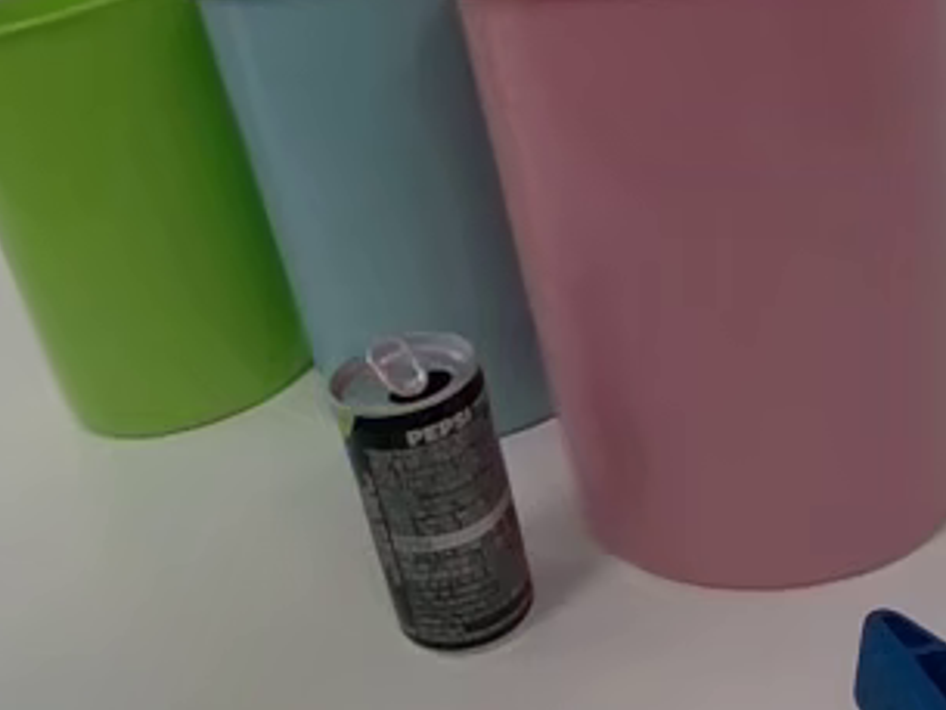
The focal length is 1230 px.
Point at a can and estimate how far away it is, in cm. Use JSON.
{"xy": [420, 435], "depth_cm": 39.6}
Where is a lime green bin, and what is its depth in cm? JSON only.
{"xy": [103, 144], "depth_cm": 58.0}
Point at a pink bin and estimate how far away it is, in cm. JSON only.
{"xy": [730, 172], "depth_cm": 36.2}
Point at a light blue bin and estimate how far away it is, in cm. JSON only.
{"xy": [352, 91], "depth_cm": 49.8}
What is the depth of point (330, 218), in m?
0.53
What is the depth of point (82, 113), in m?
0.57
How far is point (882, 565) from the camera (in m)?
0.42
